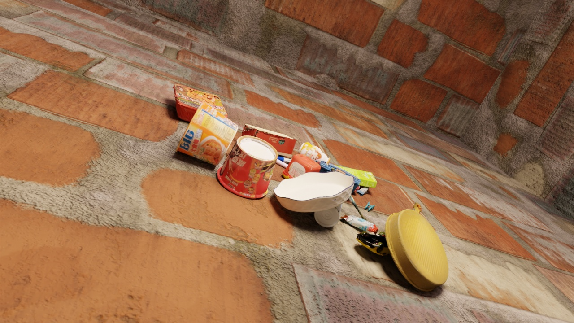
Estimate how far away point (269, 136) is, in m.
1.263
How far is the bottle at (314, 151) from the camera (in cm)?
139.7
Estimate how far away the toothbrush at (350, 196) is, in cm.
113.6
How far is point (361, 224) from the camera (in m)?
1.083
